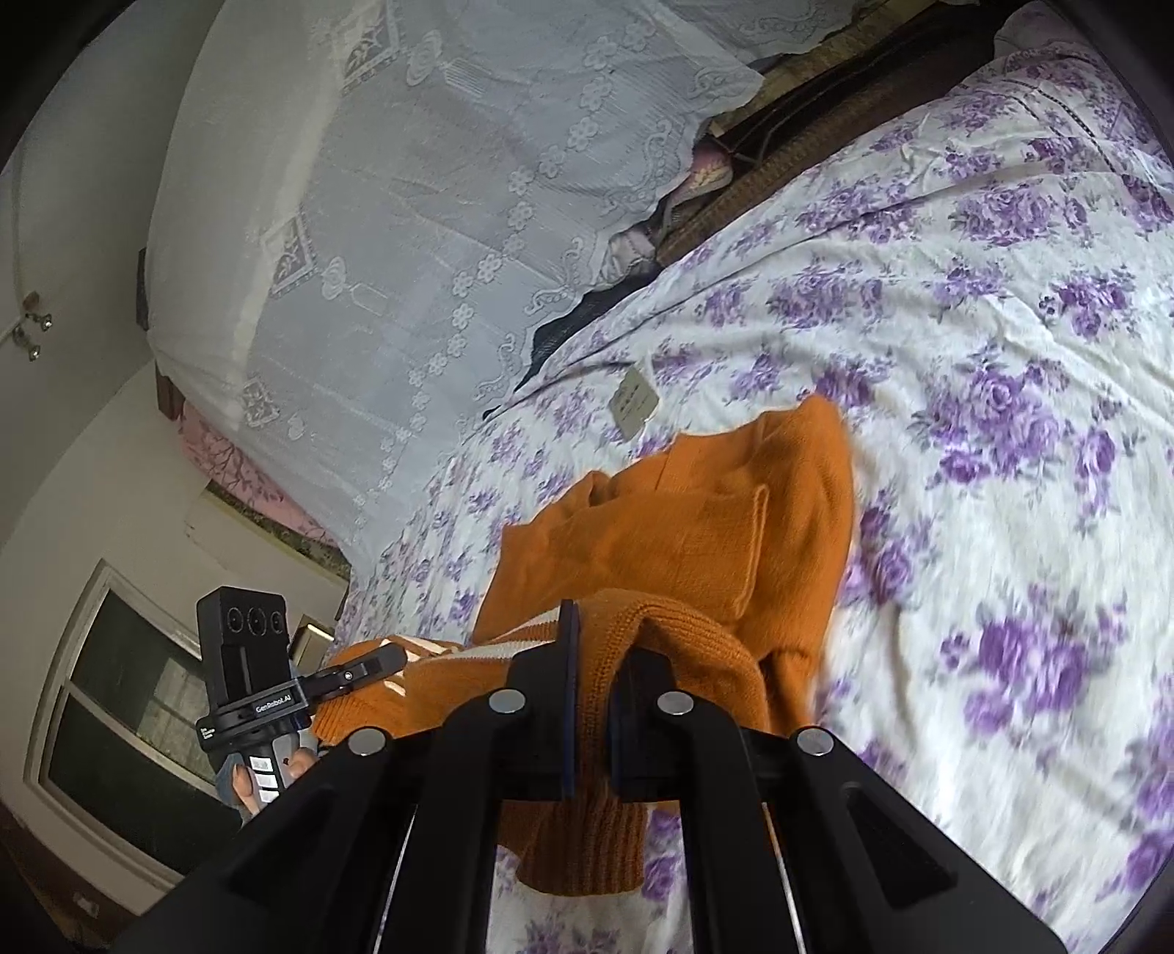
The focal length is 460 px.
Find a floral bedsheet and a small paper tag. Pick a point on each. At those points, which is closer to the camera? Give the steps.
Floral bedsheet: pixel (878, 263), depth: about 21.2 cm
Small paper tag: pixel (633, 402), depth: about 40.7 cm
Comparison: 21.2 < 40.7
Closer: floral bedsheet
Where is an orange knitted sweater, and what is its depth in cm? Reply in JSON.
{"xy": [711, 551], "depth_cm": 20.9}
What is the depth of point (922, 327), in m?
0.17
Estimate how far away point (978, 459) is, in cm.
12.7
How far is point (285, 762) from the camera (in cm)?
22.2
